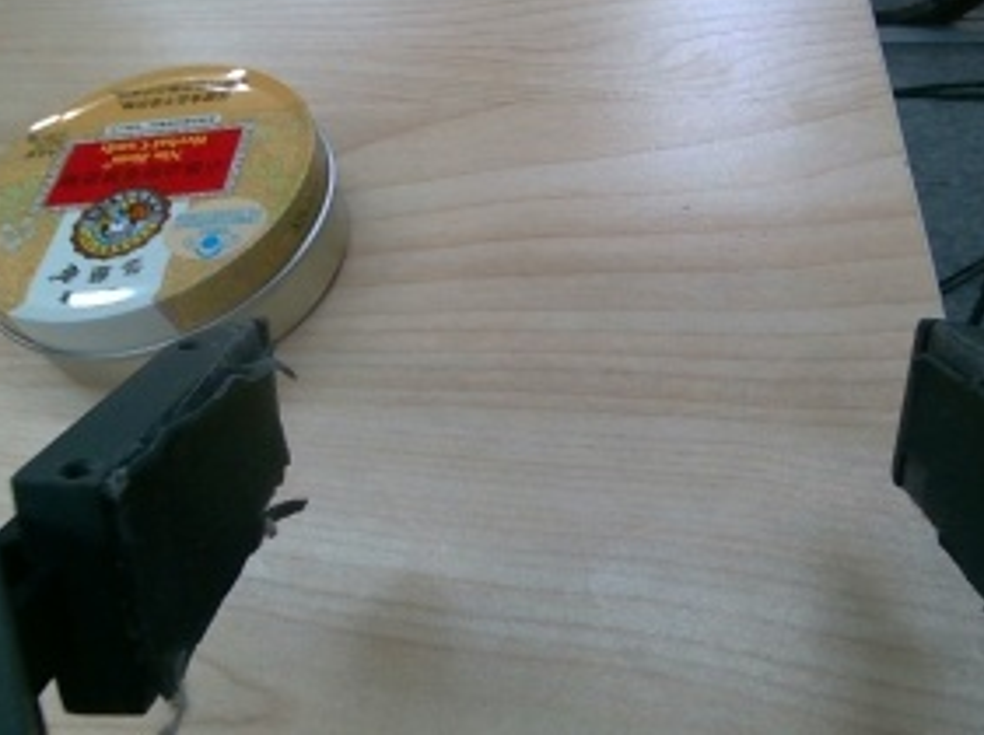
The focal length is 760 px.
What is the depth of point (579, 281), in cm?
14.9
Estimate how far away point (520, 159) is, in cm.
17.2
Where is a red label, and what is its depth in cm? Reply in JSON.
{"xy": [176, 166], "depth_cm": 14.6}
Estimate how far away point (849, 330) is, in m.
0.136
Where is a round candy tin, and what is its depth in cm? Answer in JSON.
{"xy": [155, 222], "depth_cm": 13.7}
